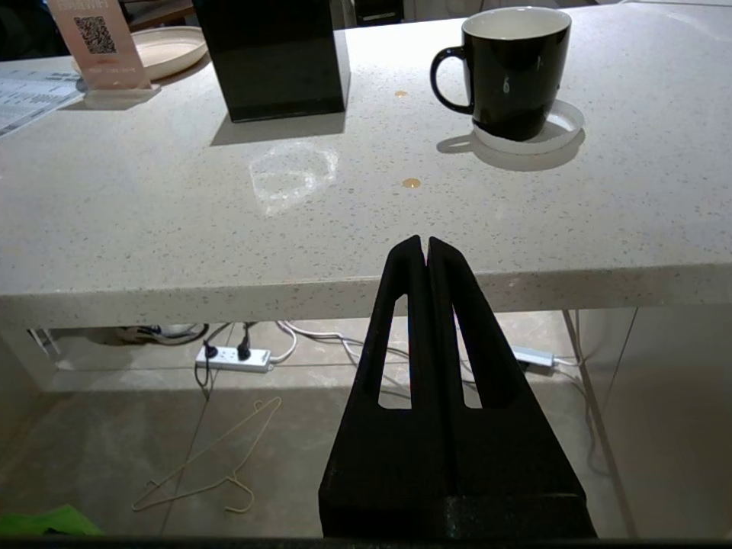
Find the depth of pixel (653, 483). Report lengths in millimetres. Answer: ~836 mm
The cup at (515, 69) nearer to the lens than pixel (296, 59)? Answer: yep
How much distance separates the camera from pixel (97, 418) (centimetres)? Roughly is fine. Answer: ~136 cm
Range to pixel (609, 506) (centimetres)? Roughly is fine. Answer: ~100 cm
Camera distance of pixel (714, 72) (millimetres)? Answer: ~496 mm
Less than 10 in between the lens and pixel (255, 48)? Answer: nope
